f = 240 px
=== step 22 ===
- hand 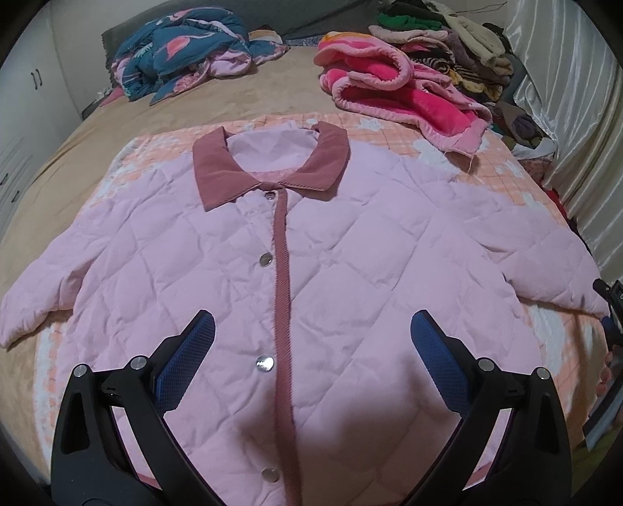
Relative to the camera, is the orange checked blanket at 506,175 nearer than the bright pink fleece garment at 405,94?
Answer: yes
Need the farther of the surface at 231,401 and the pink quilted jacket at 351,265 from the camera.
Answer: the pink quilted jacket at 351,265
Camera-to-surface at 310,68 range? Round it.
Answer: 74 cm
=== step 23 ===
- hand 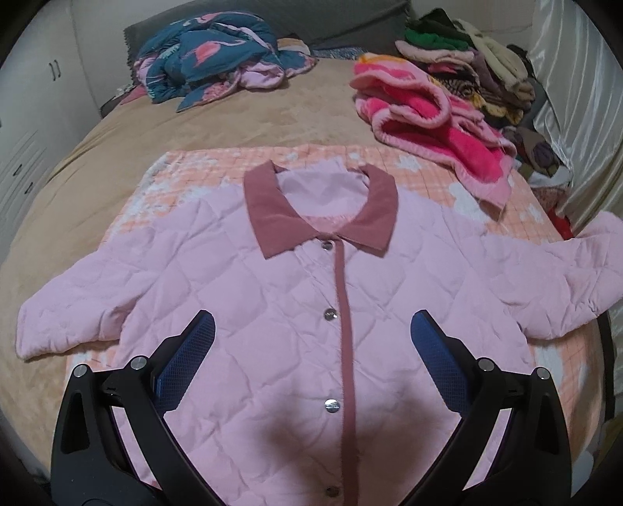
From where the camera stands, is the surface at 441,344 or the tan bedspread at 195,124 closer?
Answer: the surface at 441,344
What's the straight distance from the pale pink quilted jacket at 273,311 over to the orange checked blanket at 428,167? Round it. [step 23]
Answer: 44 cm
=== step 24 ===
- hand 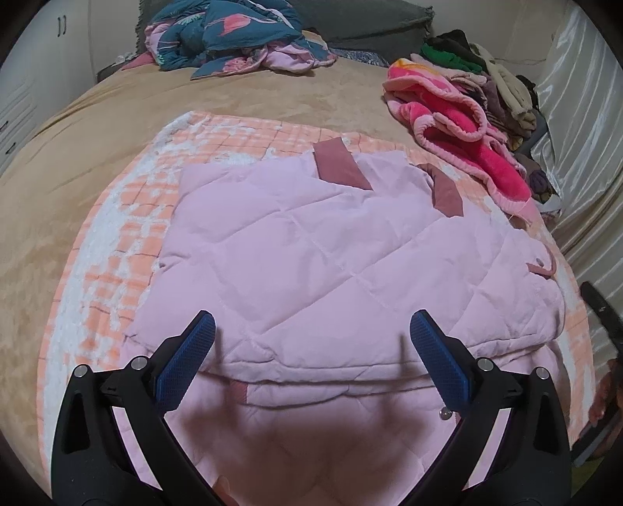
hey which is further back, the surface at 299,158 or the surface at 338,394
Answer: the surface at 299,158
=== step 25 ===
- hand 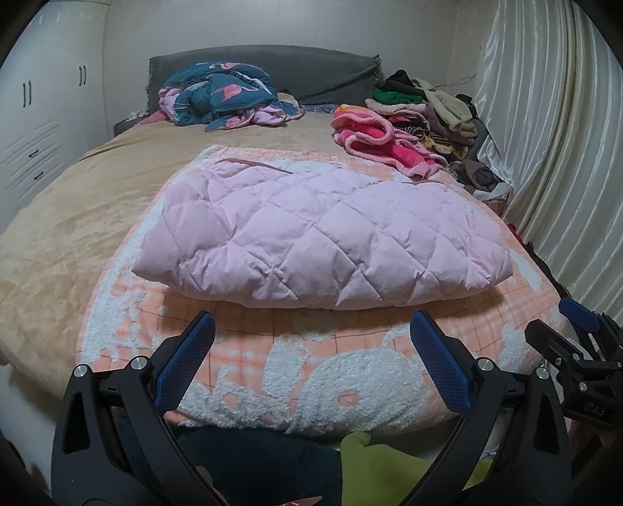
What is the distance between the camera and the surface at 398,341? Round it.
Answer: 29 cm
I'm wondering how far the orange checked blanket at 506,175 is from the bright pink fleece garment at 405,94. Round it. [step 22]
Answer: 30 cm
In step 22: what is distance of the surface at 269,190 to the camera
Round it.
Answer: 29 cm
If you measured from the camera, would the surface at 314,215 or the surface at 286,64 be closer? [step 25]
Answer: the surface at 314,215
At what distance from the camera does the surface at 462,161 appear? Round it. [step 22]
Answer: 38 cm
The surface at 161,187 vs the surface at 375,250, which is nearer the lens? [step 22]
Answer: the surface at 375,250
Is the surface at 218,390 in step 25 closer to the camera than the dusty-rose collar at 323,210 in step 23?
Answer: yes
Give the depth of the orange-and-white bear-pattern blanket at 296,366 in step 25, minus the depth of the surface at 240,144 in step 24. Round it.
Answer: -10 cm
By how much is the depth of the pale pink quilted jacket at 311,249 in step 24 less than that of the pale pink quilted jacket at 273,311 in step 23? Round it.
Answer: 9 cm
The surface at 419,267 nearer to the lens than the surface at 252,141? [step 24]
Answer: yes
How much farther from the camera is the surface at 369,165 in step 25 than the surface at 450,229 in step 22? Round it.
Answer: 57 cm
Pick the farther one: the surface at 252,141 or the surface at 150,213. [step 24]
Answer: the surface at 252,141
